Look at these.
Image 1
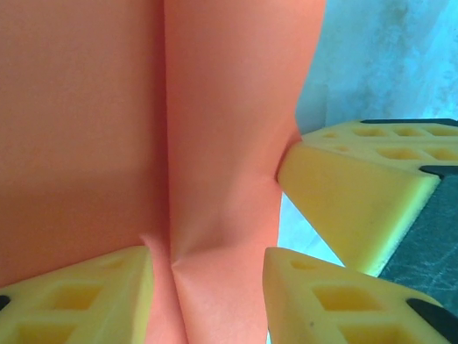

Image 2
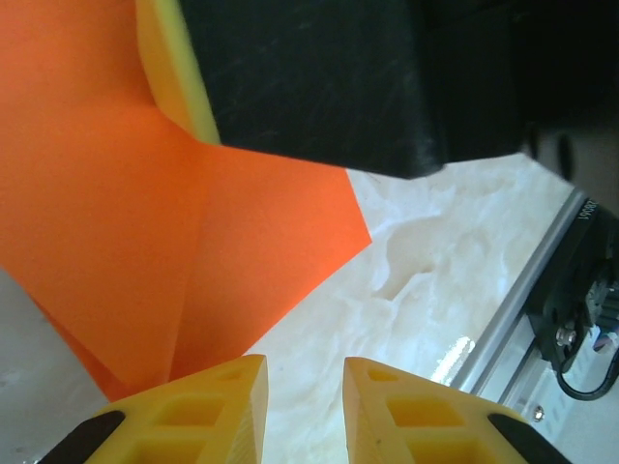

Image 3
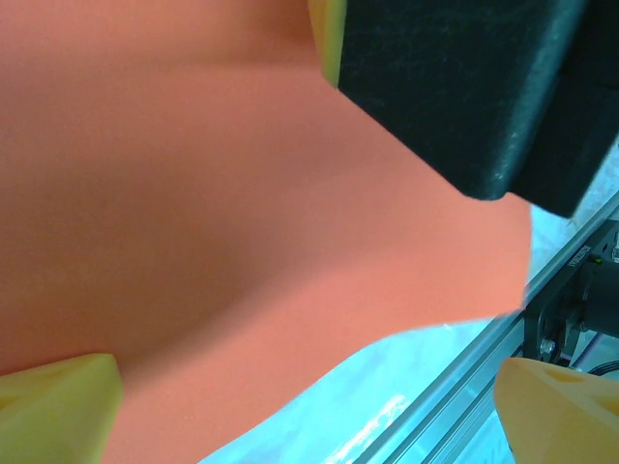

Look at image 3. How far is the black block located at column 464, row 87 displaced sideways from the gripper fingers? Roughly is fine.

Right: 0.02 m.

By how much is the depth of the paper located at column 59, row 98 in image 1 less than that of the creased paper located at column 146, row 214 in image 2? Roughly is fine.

0.03 m.

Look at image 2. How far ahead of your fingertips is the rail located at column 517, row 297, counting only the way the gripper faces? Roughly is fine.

0.11 m.

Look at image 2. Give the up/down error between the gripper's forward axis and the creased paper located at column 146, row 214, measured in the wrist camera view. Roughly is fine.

Up: 0.03 m.

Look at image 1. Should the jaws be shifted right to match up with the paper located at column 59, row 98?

No.

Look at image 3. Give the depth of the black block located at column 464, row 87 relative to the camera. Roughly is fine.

0.05 m.

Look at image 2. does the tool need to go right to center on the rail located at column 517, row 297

Yes.

